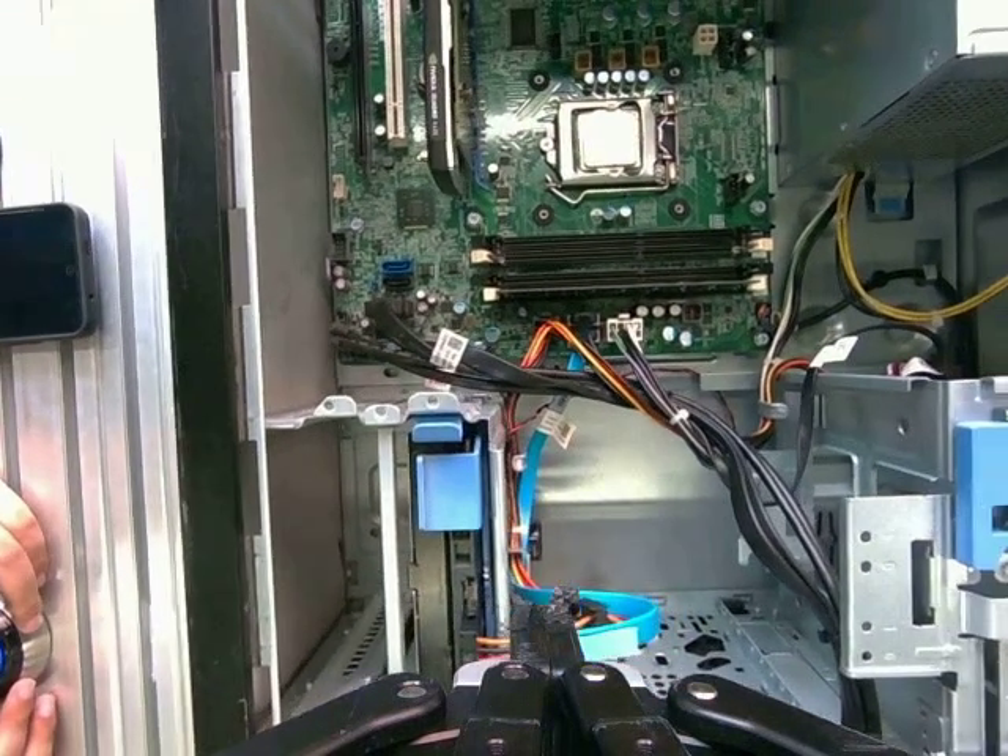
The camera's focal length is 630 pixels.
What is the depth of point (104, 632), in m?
0.385
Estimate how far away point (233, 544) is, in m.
0.201
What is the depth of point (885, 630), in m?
0.205
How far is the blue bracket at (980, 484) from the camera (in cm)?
19.7
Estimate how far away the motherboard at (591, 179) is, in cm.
35.1
